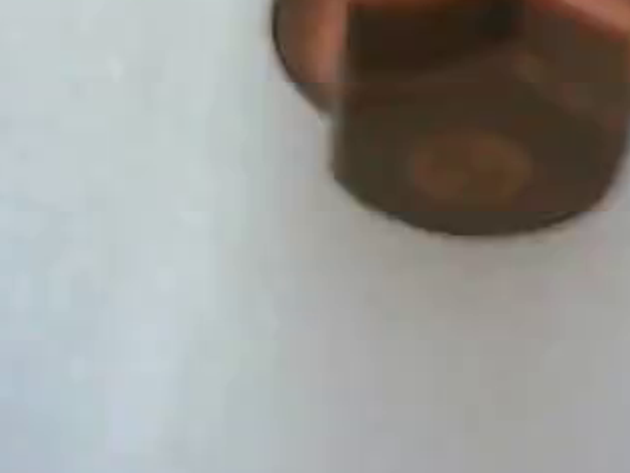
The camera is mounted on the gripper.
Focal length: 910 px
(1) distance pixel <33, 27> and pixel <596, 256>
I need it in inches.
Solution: 2.9 in
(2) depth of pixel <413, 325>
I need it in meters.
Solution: 0.127 m
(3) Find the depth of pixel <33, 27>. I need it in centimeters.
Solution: 9.8 cm
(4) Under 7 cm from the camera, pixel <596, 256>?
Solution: Nope
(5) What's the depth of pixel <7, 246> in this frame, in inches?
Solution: 4.6 in
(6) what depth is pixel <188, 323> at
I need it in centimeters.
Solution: 12.7 cm
